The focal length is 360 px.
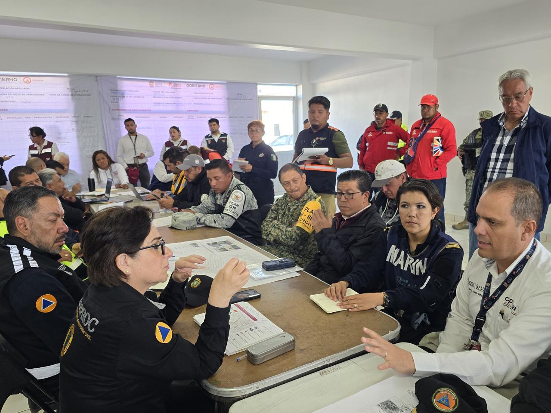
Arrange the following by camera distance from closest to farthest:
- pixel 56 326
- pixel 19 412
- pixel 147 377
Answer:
1. pixel 147 377
2. pixel 56 326
3. pixel 19 412

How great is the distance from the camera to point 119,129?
7348 mm

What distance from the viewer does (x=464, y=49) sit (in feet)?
17.4

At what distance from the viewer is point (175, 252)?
7.45ft

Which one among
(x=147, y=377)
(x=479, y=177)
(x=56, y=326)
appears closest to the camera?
(x=147, y=377)

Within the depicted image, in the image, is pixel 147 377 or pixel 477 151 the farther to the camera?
pixel 477 151

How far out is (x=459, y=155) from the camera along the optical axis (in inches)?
189

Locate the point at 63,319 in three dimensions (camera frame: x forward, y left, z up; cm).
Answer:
(135, 78, -42)

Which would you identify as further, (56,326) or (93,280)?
(56,326)

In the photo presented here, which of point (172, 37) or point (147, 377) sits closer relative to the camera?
point (147, 377)

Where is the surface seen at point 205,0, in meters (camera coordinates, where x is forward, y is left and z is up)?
(4.07, 0.78, 2.30)

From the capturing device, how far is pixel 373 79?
23.1 feet

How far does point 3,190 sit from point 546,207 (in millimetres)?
3577

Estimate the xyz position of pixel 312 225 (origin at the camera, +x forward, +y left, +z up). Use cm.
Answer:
(240, -24, -12)

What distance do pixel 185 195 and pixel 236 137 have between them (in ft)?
15.4

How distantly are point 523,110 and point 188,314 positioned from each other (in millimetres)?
2434

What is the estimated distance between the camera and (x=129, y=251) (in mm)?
1119

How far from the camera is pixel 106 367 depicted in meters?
1.00

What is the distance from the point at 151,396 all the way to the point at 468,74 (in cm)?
589

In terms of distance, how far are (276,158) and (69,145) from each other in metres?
4.64

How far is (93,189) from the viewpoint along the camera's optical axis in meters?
4.75

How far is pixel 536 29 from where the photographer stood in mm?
4453

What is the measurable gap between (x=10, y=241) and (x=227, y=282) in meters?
1.02
